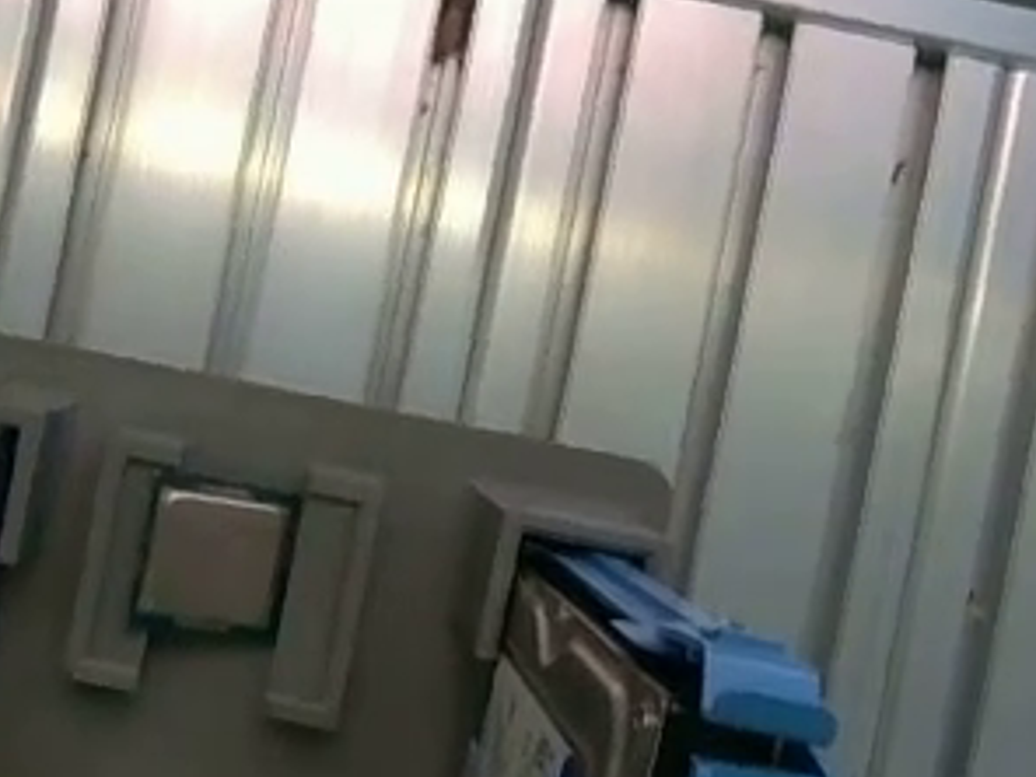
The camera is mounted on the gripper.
will need to grip the small square silver processor chip, how wide is it
A: 2cm B: 3cm
Answer: B
Tell me the distance from the viewpoint to the small square silver processor chip.
A: 50cm B: 32cm
Answer: B
